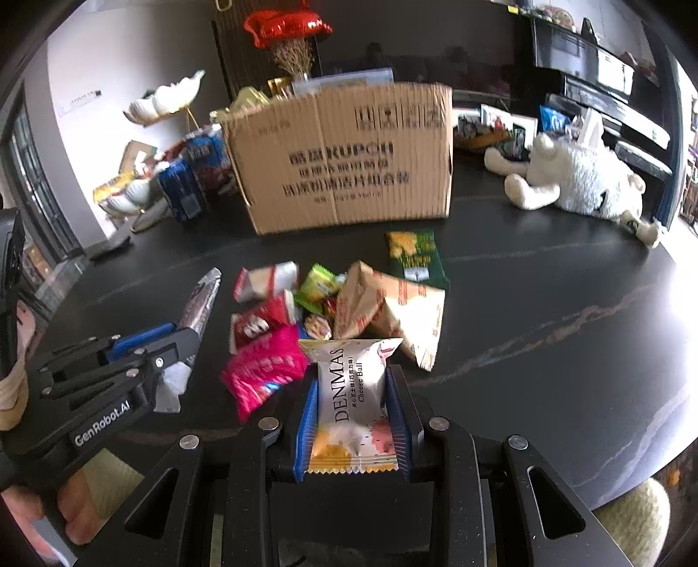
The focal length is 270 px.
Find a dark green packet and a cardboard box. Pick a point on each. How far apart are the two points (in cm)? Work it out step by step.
Dark green packet: pixel (415, 257), depth: about 23.8 cm
Cardboard box: pixel (344, 161), depth: about 24.2 cm
Difference in the image plane: about 11.9 cm
Depth difference = 24.2 - 23.8 = 0.4 cm
Straight-line distance = sqrt(difference in the image plane^2 + depth difference^2) = sqrt(11.9^2 + 0.4^2) = 11.9 cm
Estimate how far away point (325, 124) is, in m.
0.21
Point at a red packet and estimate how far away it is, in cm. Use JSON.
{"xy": [261, 320], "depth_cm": 19.7}
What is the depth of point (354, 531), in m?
0.11
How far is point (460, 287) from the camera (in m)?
0.22
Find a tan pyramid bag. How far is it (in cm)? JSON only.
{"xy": [388, 309], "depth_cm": 17.3}
